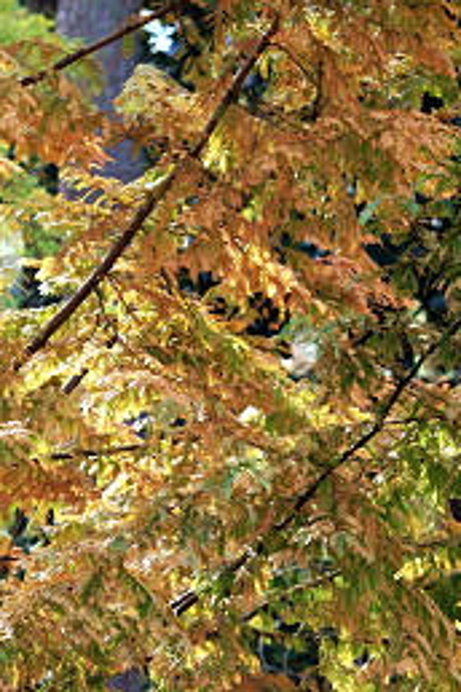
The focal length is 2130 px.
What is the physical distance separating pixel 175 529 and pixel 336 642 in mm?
1367

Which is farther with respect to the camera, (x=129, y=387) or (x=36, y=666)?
(x=129, y=387)

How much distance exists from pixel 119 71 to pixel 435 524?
10.0 meters

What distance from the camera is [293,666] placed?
18.2m

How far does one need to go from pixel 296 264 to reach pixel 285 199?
65cm

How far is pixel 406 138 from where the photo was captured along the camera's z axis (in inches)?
298

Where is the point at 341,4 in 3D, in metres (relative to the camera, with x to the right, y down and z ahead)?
(0.39, -1.21, 7.68)

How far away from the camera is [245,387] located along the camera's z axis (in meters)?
8.64

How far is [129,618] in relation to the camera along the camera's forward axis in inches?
280

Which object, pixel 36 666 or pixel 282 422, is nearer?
pixel 36 666

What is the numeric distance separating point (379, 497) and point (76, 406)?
1.23 meters

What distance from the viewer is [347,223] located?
776 centimetres

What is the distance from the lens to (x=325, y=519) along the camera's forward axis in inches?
293

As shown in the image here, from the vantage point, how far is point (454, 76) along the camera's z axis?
27.1 ft

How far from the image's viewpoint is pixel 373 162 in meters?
7.70

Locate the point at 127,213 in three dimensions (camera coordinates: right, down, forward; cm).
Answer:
(-41, -53, 852)

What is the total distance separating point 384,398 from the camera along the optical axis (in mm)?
8044

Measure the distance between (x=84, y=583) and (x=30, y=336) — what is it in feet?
6.67

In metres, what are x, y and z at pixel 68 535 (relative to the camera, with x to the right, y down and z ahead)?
(-0.64, 0.75, 8.44)

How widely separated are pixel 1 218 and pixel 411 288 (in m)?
2.16
